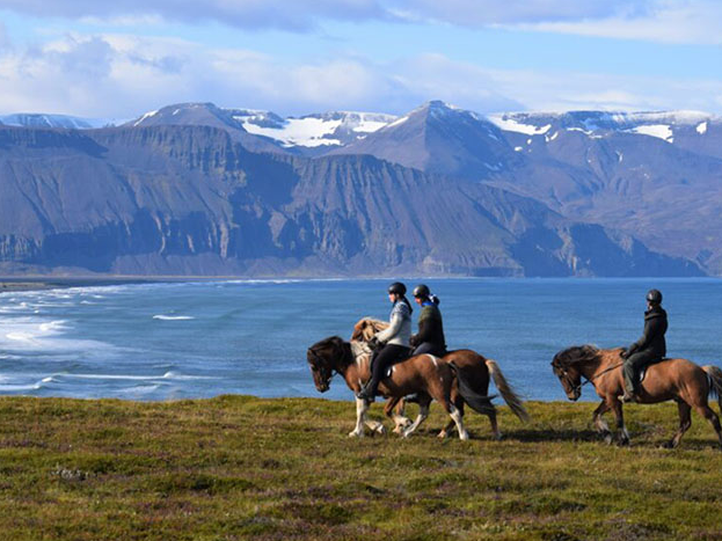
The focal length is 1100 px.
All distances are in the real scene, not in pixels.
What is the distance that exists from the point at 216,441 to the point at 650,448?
33.1 ft

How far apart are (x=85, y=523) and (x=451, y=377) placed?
1107cm

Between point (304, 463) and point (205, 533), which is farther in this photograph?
point (304, 463)

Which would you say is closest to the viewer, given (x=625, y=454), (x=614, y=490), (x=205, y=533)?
(x=205, y=533)

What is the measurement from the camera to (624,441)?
26.2m

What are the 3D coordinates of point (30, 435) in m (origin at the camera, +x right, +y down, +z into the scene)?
(-7.92, 3.95, 26.34)

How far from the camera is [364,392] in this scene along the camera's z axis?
26.7m

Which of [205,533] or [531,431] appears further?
[531,431]

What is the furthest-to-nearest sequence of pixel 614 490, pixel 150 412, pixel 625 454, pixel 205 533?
pixel 150 412, pixel 625 454, pixel 614 490, pixel 205 533

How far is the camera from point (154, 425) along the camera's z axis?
94.6 ft

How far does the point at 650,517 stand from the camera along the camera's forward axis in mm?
18495

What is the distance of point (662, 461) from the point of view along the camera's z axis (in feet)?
77.4

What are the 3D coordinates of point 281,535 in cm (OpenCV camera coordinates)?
(-123, 408, 1693)

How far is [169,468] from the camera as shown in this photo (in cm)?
2230

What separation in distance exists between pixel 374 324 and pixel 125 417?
7.54 meters

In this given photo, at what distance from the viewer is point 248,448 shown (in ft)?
81.9

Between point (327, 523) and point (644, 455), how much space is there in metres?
9.47

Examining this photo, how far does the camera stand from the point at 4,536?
16.0 metres

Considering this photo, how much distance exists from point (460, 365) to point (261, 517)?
9.73 meters

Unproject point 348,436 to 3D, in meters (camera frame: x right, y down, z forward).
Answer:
(-0.32, 4.12, 27.41)

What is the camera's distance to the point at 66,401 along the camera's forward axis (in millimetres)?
34888

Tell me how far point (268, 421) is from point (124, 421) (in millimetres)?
3981
